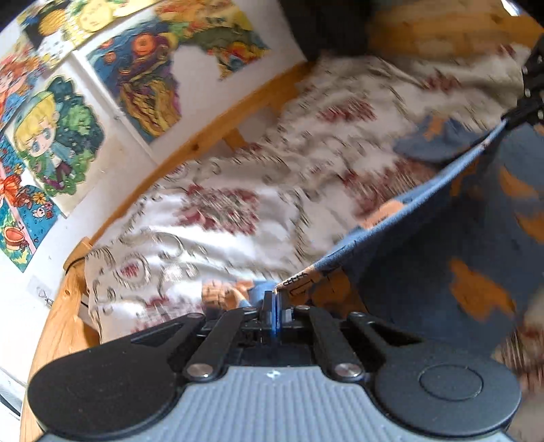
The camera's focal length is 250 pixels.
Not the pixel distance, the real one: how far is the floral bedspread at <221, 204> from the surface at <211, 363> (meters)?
0.39 m
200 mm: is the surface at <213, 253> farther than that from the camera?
Yes
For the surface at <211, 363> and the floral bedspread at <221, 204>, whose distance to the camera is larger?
The floral bedspread at <221, 204>
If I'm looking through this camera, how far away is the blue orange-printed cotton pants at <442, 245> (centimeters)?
25 cm
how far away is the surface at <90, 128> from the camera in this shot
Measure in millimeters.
502 mm
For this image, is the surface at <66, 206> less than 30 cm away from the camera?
No
